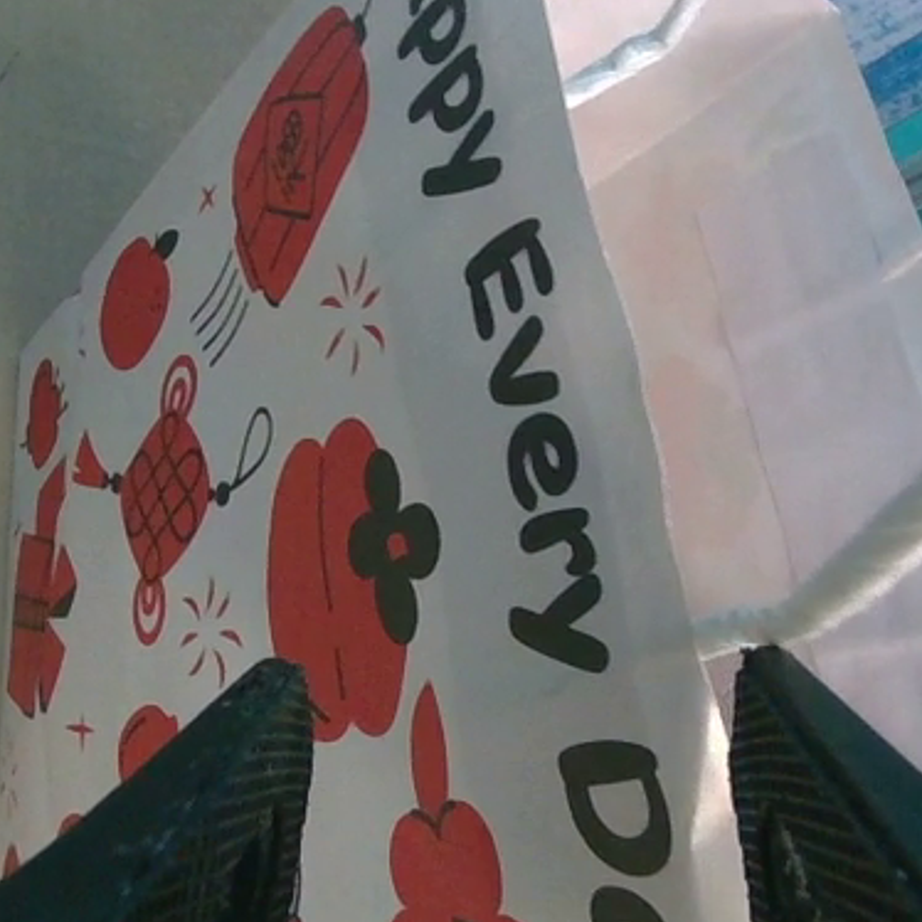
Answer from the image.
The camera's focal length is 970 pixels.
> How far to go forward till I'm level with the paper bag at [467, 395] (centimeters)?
5.5 cm
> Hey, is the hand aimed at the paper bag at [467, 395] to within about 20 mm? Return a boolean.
True
